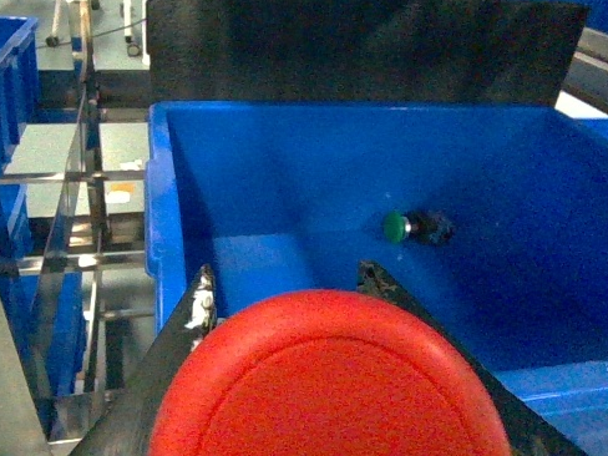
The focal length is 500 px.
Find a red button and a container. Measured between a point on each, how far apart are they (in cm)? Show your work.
Red button: pixel (327, 388), depth: about 5.9 cm
Container: pixel (161, 207), depth: about 35.7 cm
Gap across the image: about 6.9 cm
Depth gap = 35.7 - 5.9 = 29.8 cm
Straight-line distance = sqrt(gap across the image^2 + depth gap^2) = sqrt(6.9^2 + 29.8^2) = 30.6 cm
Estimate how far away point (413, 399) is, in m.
0.059
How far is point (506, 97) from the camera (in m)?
0.587
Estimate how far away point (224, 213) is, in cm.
57.1
